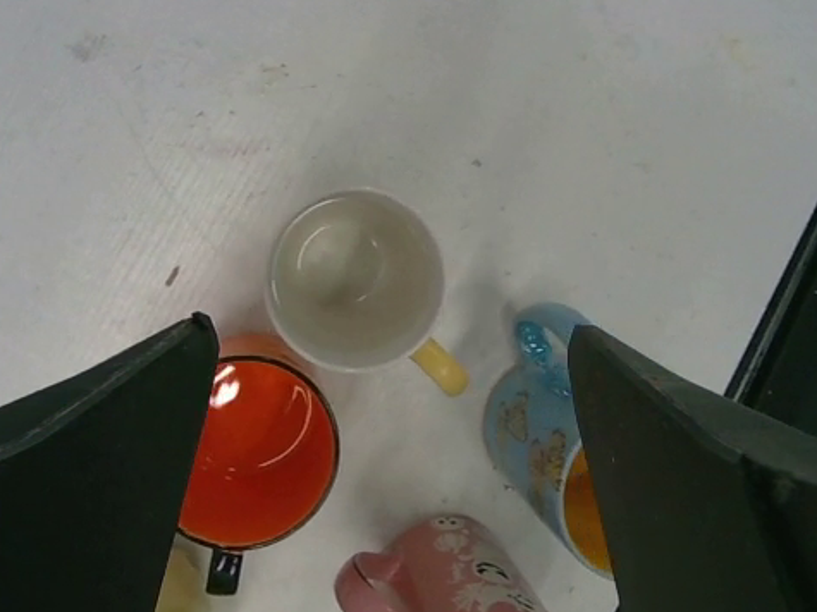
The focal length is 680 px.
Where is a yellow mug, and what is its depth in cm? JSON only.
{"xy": [356, 281], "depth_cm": 39.1}
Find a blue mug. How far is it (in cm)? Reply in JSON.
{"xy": [544, 425], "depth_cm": 33.4}
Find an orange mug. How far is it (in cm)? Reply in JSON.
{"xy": [264, 451], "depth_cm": 38.2}
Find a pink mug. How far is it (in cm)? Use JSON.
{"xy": [449, 605], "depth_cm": 31.6}
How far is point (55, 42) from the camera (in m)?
0.352
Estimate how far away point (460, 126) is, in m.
0.398
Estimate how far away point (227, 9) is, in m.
0.368
